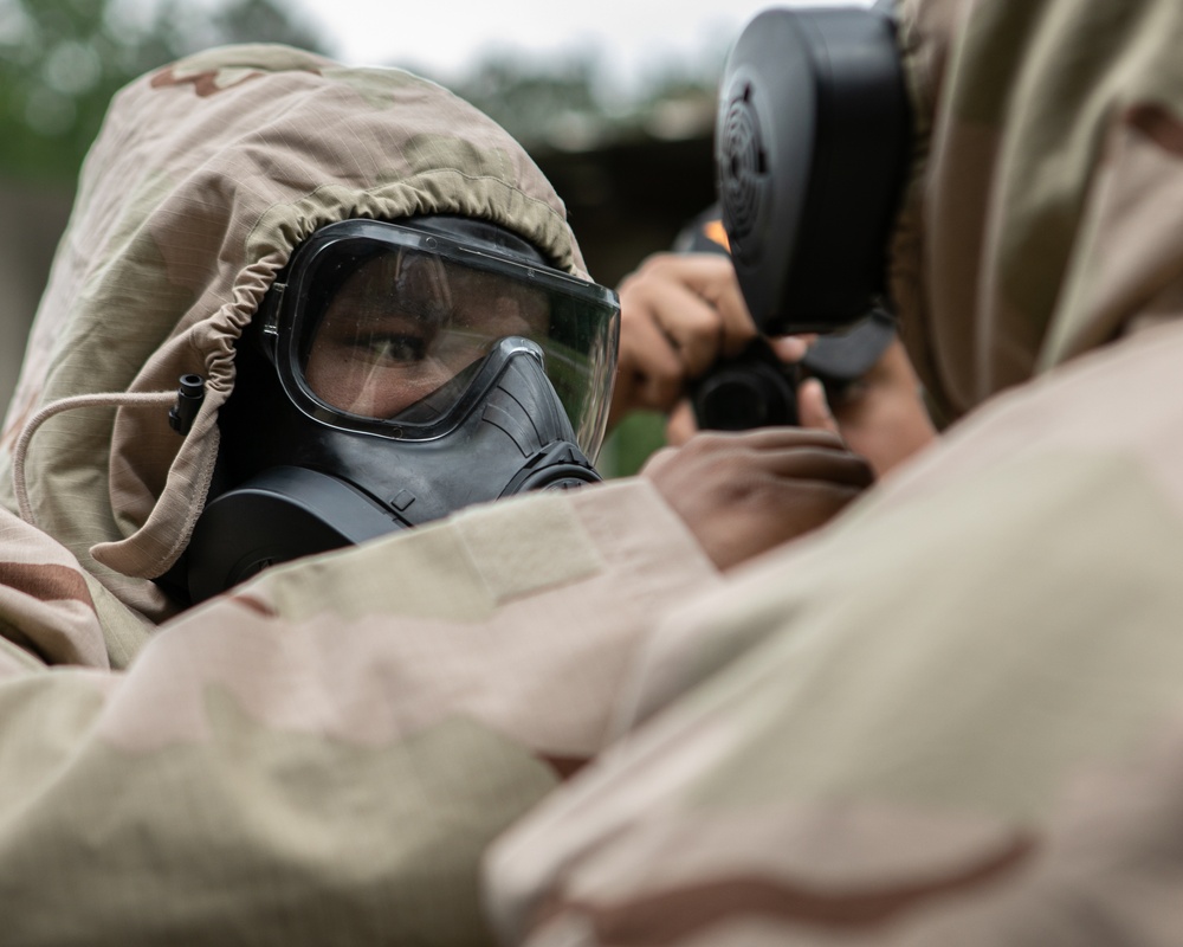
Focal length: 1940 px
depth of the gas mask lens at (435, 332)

Approximately 0.847 metres.

